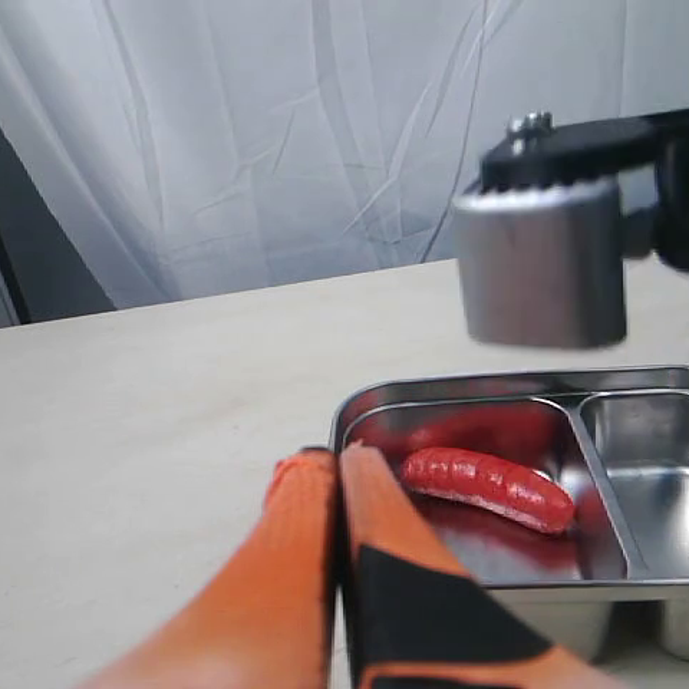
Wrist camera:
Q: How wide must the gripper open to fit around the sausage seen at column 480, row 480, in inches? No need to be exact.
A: About 1 inch
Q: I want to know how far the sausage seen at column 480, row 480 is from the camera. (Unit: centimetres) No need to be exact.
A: About 39 centimetres
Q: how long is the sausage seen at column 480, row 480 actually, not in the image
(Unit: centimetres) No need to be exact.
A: About 9 centimetres
